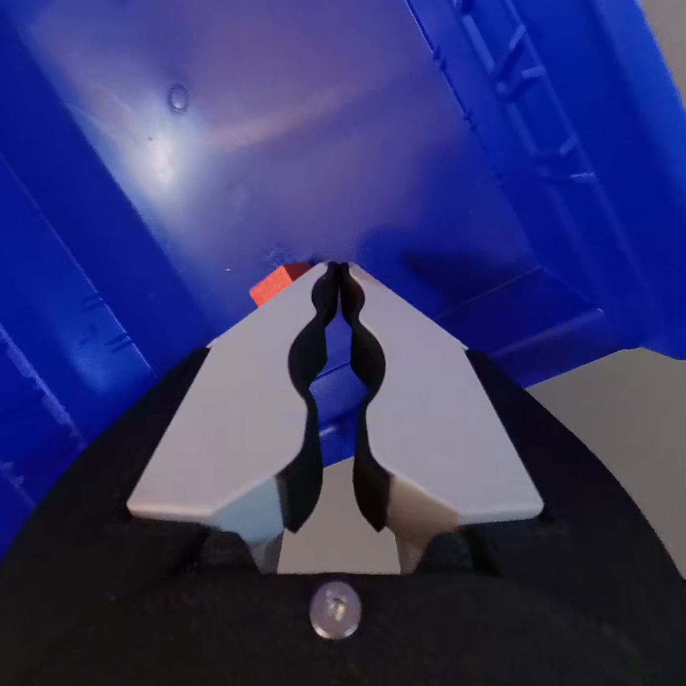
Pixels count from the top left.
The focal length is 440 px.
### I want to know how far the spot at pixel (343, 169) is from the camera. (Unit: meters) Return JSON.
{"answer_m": 0.169}

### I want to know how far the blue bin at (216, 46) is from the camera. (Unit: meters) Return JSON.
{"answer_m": 0.161}

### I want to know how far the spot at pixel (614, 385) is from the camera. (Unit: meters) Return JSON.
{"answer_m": 0.178}

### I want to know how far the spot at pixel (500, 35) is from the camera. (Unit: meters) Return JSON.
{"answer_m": 0.090}

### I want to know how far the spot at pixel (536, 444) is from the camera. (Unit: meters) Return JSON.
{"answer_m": 0.076}

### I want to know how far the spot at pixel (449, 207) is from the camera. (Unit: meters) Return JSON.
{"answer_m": 0.164}

